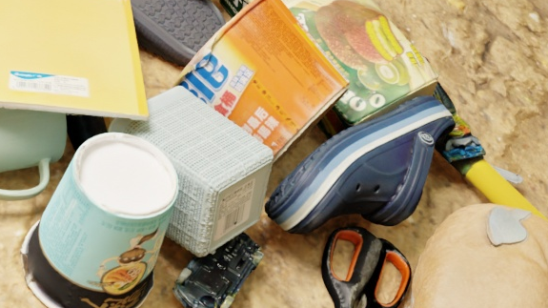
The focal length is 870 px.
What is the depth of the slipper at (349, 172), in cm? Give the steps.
Opposite edges: (266, 211), (454, 124)
True span across the view ≈ 19.0 cm
Span in the image = √((454 - 266)² + (211 - 124)²) = 207 px
Distance = focal length · true span / span in the image = 870 · 19.0 / 207 = 79.9 cm
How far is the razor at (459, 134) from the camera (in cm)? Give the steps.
Opposite edges: (435, 84), (484, 157)
True span across the view ≈ 9.1 cm
Span in the image = √((484 - 435)² + (157 - 84)²) = 88 px
Distance = focal length · true span / span in the image = 870 · 9.1 / 88 = 90.0 cm
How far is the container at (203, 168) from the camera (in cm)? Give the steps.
Opposite edges: (162, 92), (239, 234)
True span across the view ≈ 13.3 cm
Span in the image = √((239 - 162)² + (234 - 92)²) = 162 px
Distance = focal length · true span / span in the image = 870 · 13.3 / 162 = 71.4 cm
